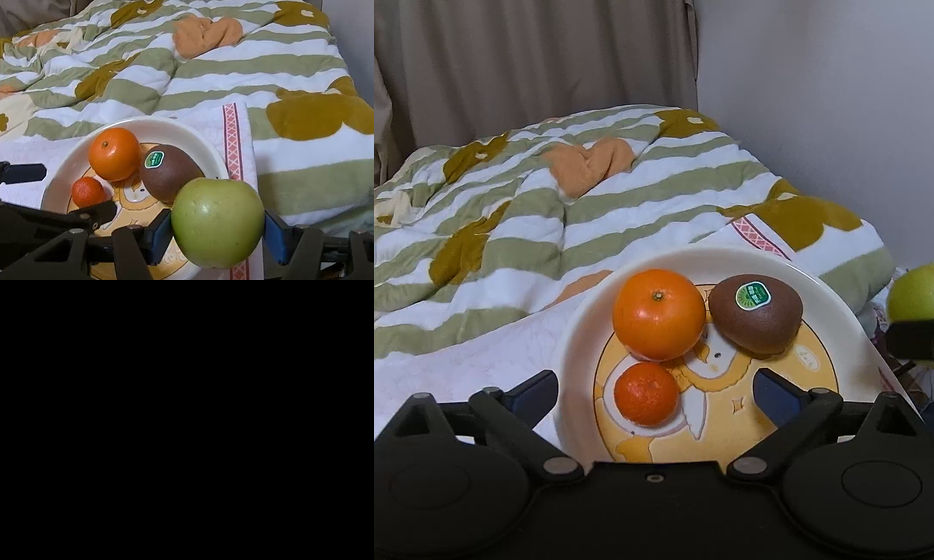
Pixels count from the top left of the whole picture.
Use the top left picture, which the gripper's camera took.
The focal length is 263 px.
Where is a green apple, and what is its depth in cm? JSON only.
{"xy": [217, 228], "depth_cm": 11.3}
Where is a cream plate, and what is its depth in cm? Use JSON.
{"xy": [178, 128], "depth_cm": 27.6}
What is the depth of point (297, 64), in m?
0.639
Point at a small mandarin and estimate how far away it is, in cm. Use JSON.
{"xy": [88, 191], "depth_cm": 23.9}
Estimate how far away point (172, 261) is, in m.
0.220
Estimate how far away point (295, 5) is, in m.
0.854
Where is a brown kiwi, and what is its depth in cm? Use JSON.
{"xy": [171, 177], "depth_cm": 23.0}
